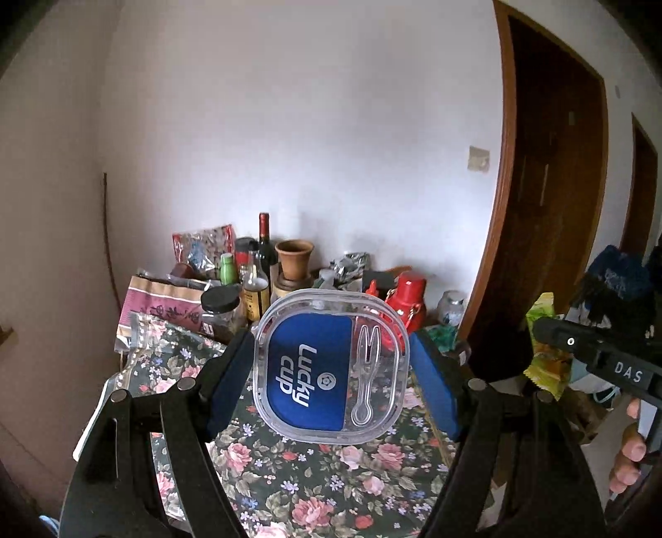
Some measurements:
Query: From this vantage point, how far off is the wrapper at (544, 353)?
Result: 13.2cm.
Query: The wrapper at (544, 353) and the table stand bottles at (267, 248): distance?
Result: 62.4cm.
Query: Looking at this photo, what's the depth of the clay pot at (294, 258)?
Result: 54.0cm.
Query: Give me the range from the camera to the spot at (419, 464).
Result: 32.4cm.
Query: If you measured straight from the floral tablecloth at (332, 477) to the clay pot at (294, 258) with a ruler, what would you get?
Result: 43.3cm.
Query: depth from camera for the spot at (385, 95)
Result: 64.1cm.
